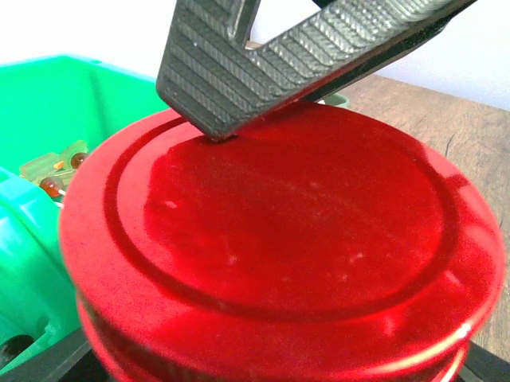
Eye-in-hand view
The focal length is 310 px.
Reaching the green tray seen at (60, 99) means the fingers travel 14.5 centimeters left, 3.9 centimeters up and 16.2 centimeters forward.
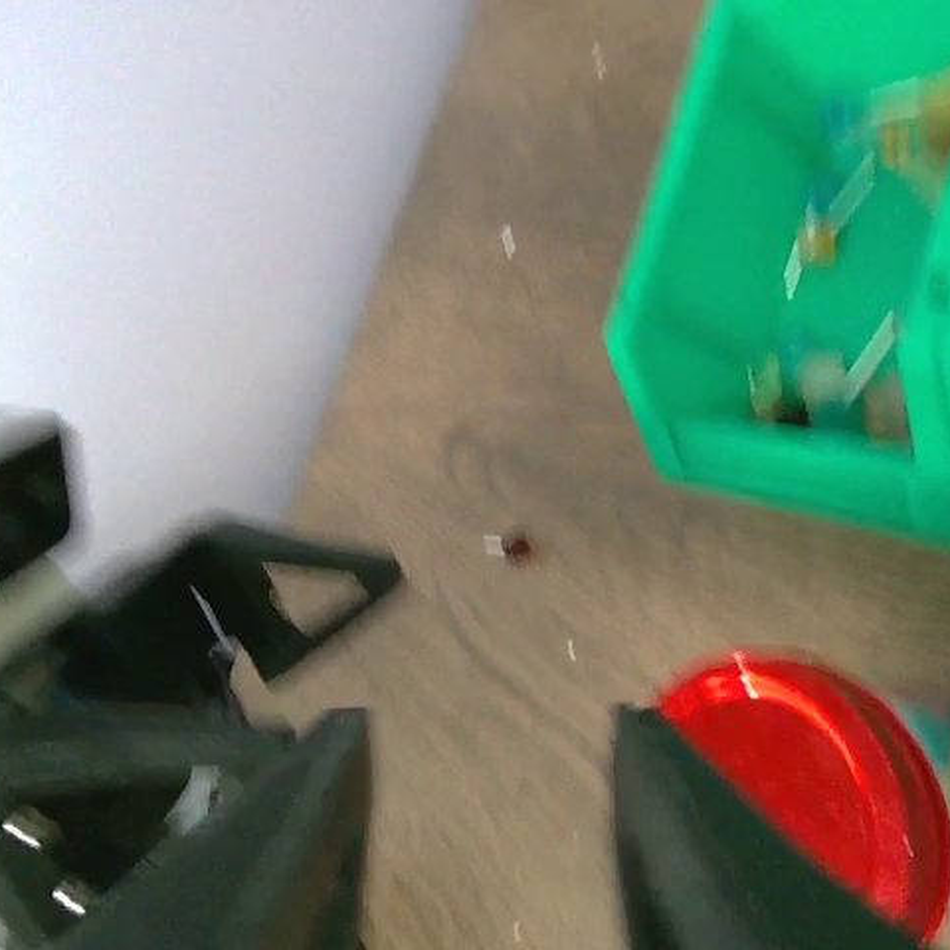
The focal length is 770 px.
Reaching the red lid means the fingers travel 6.1 centimeters right, 3.6 centimeters down and 3.6 centimeters forward.
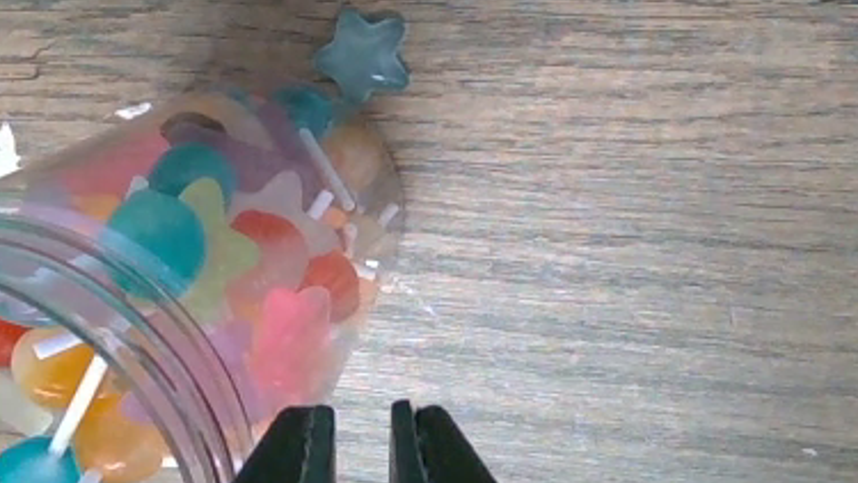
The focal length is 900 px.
Reaching the jar means the fingers travel 2.5 centimeters left, 0.8 centimeters up and 2.0 centimeters forward.
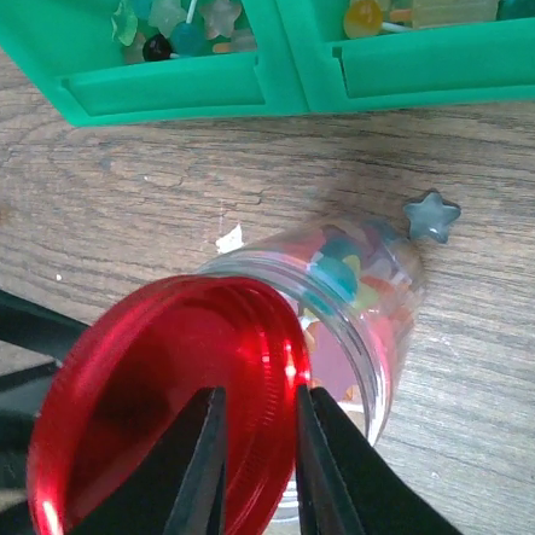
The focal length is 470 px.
Reaching the red lid means the fingers travel 1.6 centimeters left, 1.2 centimeters up and 1.1 centimeters forward.
